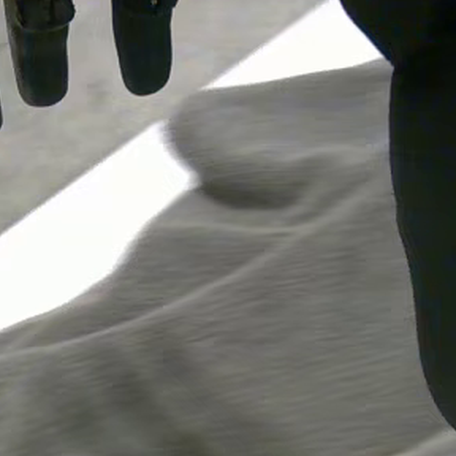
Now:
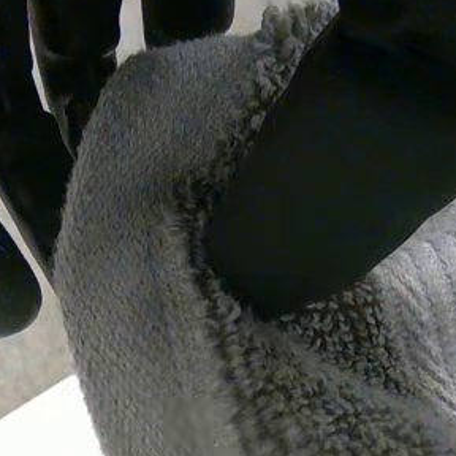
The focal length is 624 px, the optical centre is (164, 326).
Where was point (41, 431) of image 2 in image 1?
out of view
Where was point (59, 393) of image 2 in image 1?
out of view
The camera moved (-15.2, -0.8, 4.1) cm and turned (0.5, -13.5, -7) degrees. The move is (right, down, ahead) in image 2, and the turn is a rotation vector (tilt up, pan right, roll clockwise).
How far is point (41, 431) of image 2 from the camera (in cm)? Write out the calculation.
Match in image 1: out of view, so can't triangulate
Depth ~ 59.3 cm
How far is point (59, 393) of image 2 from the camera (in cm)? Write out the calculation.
Match in image 1: out of view, so can't triangulate
Depth ~ 64.5 cm
